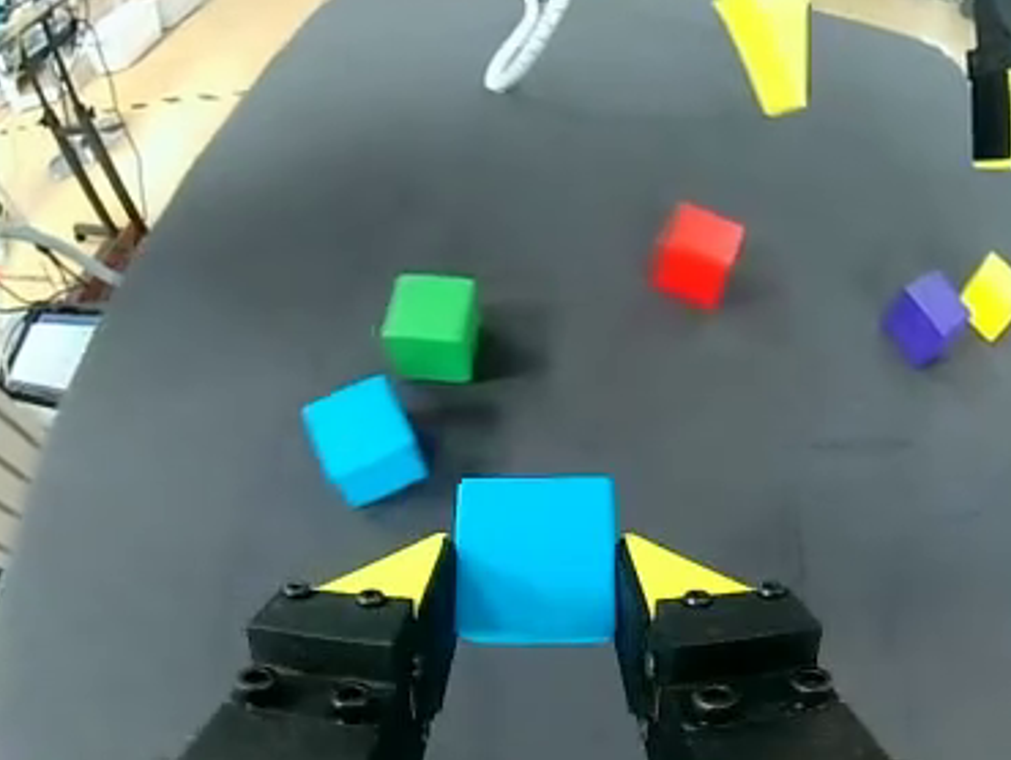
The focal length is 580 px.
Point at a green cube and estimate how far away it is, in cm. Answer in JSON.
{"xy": [433, 313], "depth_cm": 21.0}
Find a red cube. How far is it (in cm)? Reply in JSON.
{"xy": [698, 244], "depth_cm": 24.0}
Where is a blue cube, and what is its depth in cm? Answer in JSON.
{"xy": [534, 537], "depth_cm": 10.2}
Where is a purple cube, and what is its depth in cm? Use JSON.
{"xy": [930, 313], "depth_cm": 22.7}
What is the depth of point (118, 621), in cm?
15.3
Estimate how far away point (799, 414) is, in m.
0.23
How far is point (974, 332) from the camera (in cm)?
25.8
